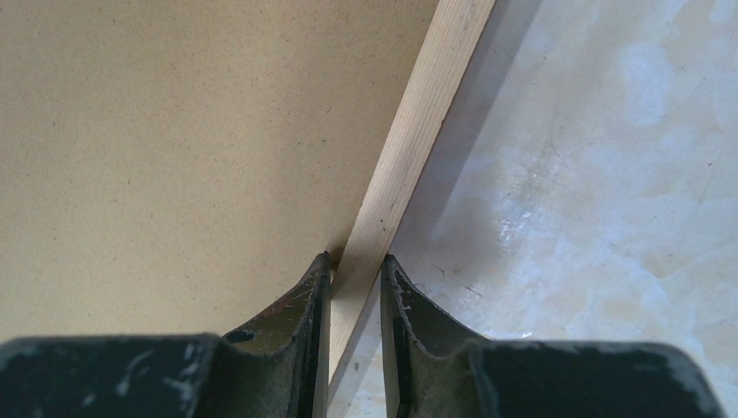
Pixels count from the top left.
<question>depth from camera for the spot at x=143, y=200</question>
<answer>about 163 millimeters</answer>
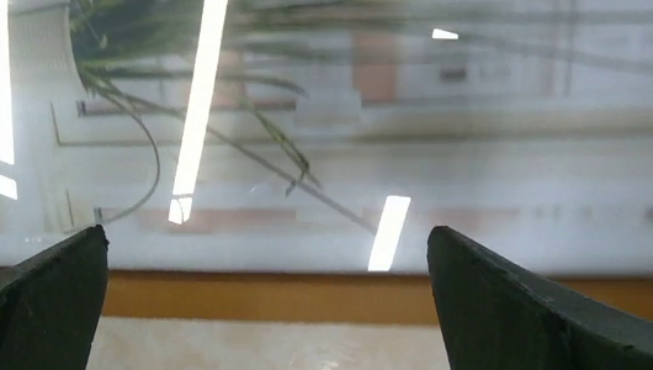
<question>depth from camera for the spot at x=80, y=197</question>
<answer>about 234 millimeters</answer>
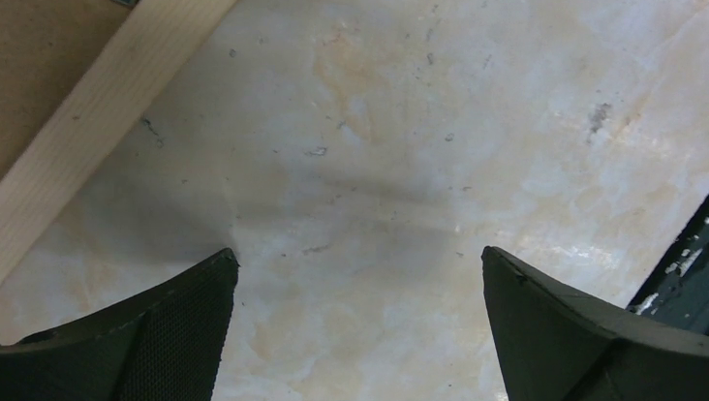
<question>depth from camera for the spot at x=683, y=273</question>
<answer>about 205 millimeters</answer>
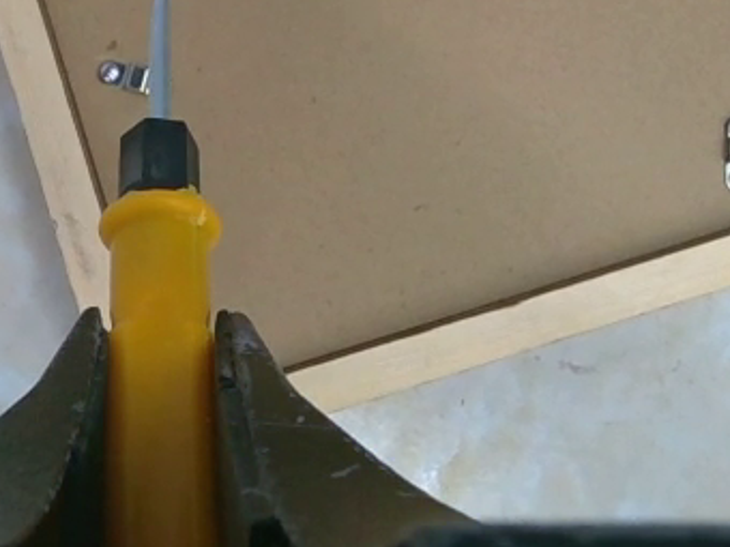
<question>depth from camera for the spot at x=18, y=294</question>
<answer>about 276 millimeters</answer>
